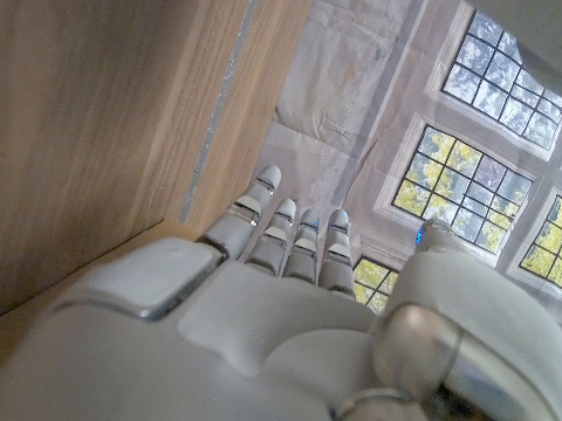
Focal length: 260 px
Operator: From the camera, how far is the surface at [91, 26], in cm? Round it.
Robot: The surface at [91, 26] sits about 13cm away.
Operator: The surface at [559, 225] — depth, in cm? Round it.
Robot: Approximately 49cm.
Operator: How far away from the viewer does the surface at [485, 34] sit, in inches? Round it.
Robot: 18in or so.
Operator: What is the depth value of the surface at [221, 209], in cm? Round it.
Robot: Looks like 42cm.
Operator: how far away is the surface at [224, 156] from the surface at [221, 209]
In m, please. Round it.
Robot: They're about 0.10m apart.
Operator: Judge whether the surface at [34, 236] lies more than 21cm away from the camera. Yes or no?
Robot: No
